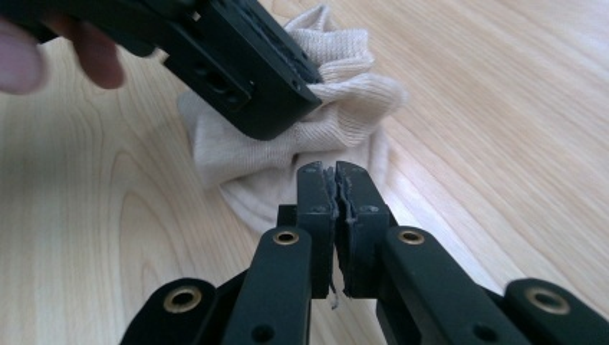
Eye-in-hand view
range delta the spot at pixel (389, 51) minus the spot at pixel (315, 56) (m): 0.071
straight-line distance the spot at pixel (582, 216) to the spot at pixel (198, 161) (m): 0.137
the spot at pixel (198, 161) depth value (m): 0.116
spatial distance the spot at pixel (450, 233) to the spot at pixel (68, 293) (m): 0.150
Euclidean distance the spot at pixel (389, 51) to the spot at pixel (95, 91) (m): 0.176
